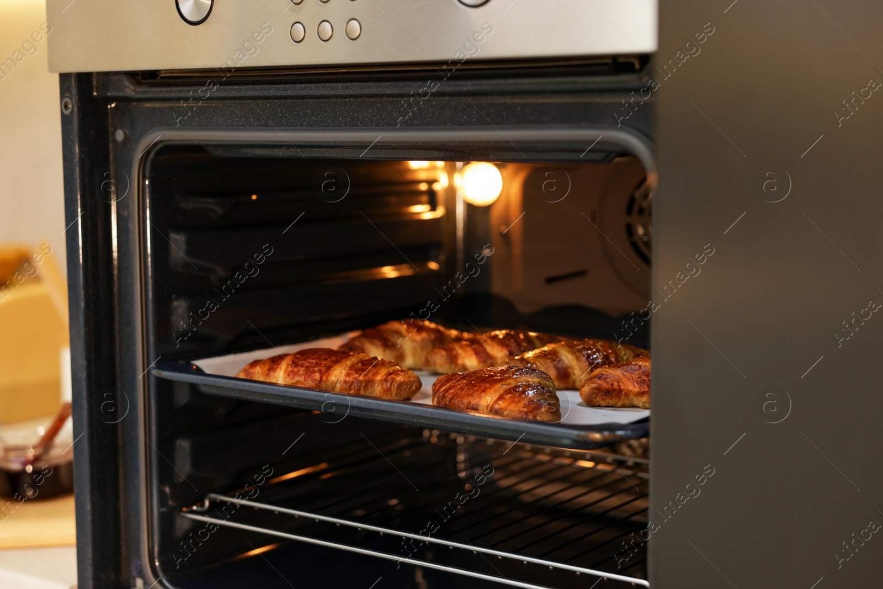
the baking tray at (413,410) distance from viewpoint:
102.7cm
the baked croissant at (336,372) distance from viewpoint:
120.1cm
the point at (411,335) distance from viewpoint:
132.8cm
